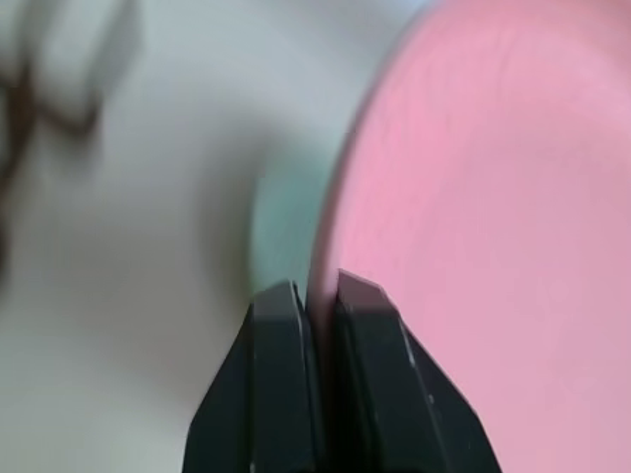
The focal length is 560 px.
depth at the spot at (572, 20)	6.3 in
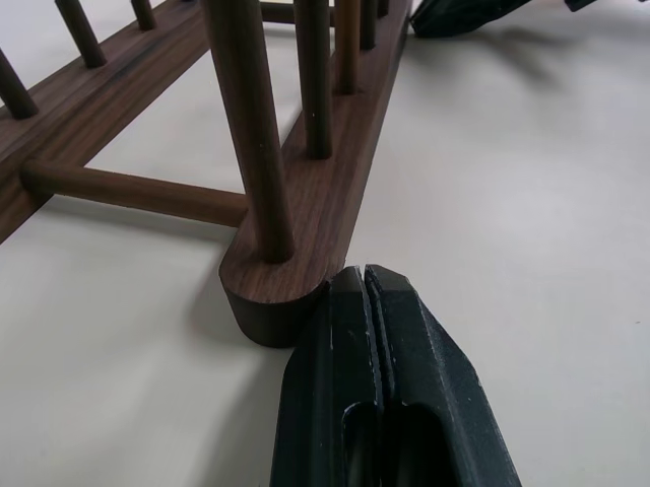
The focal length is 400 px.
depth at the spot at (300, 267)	3.5 in
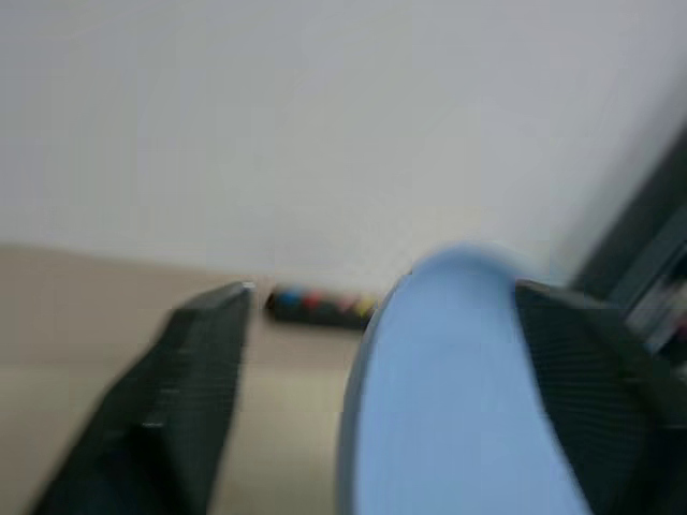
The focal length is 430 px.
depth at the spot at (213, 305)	3.2 in
